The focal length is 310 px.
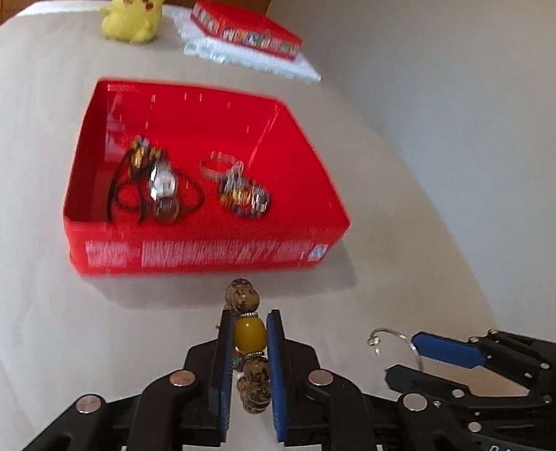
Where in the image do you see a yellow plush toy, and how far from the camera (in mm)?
(135, 12), 457 mm

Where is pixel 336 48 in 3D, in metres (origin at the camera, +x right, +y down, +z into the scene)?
(0.355, -1.013, 1.534)

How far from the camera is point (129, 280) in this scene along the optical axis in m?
0.231

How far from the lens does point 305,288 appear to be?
302mm

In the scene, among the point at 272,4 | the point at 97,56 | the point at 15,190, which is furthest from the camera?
the point at 272,4

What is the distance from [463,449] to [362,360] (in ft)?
0.798

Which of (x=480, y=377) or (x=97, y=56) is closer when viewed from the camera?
(x=480, y=377)

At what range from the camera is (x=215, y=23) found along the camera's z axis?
0.600 metres

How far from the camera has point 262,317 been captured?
26.1 centimetres

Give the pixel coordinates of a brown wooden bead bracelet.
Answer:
(250, 368)

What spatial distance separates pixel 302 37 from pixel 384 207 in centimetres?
185.2

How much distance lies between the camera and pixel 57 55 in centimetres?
40.0

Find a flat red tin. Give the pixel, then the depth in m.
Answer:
[246,29], 0.619 m

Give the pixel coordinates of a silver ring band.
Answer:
(219,165)

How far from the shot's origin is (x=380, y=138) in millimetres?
672

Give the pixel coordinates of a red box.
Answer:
[200,254]

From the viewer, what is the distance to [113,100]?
317 mm

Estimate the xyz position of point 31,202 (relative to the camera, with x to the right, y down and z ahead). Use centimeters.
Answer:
(-23.5, -2.5, 22.7)

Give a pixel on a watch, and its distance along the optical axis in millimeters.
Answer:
(162, 183), 290 millimeters

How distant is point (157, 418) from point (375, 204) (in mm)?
448

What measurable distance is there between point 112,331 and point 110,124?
0.266 meters

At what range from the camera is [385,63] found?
1.246 metres

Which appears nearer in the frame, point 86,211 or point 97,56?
point 86,211
